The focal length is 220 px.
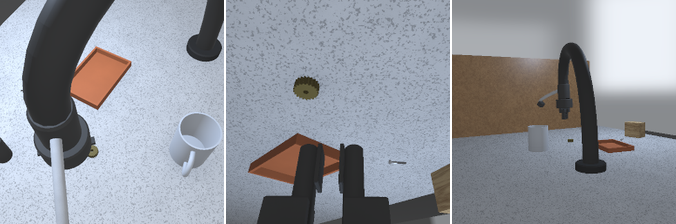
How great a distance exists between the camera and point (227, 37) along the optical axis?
0.187 metres

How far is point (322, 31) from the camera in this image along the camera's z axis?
17.5cm

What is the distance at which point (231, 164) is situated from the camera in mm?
427

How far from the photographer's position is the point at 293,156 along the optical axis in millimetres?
376

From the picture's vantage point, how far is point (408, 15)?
158 millimetres

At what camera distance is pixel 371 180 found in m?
0.472

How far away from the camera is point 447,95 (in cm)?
22.9
